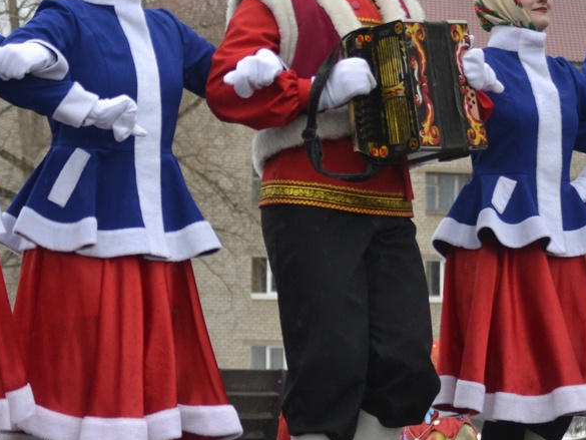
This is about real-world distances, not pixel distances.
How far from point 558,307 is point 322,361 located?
3.16 ft

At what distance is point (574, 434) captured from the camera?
16976 millimetres

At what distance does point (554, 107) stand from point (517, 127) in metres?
0.19

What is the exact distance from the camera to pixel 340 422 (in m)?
4.97

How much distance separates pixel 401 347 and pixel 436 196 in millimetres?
33325

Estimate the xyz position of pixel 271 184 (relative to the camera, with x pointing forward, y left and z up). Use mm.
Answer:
(5211, 68, 114)

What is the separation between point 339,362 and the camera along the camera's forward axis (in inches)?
196

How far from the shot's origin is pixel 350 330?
500 centimetres

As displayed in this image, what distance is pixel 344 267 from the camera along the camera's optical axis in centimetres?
504

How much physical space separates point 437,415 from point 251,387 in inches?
220

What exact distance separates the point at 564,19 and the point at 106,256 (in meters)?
34.1

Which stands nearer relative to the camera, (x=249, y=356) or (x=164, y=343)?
(x=164, y=343)

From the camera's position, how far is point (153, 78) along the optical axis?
17.0 feet

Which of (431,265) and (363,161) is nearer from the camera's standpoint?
(363,161)

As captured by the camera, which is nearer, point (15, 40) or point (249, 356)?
point (15, 40)

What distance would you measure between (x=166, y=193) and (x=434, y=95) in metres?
0.90

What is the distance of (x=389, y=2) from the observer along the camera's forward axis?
5.48 m

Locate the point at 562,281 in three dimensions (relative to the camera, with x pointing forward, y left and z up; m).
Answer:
(5.60, -0.93, -0.21)

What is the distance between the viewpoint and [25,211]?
4.98m

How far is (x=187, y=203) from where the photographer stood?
519 centimetres

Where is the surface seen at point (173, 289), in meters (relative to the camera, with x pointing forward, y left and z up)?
(5.12, 0.38, -0.22)
